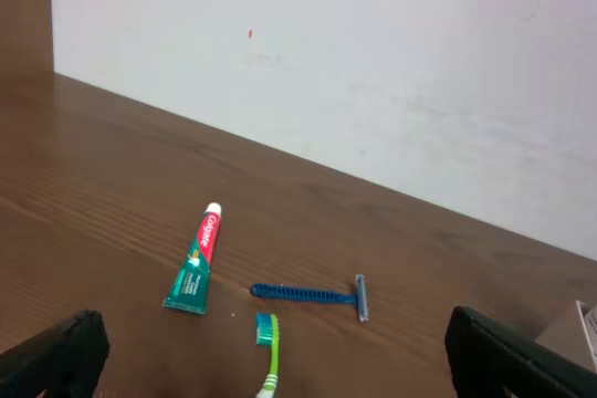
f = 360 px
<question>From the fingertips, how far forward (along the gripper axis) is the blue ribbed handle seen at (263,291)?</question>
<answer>Something like 19.0 centimetres.</answer>
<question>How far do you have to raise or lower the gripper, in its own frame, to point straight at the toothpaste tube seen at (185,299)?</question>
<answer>The gripper's vertical error to the toothpaste tube seen at (185,299), expressed in its own frame, is 13.1 centimetres down.</answer>
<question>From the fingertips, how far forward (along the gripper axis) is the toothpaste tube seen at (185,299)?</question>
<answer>Something like 15.9 centimetres.</answer>
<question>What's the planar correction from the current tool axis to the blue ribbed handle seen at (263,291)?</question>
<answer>It's 0.4 centimetres left and 14.9 centimetres down in the gripper's frame.</answer>
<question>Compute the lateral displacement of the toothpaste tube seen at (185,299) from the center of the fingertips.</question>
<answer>Estimate: 6.8 centimetres left.</answer>
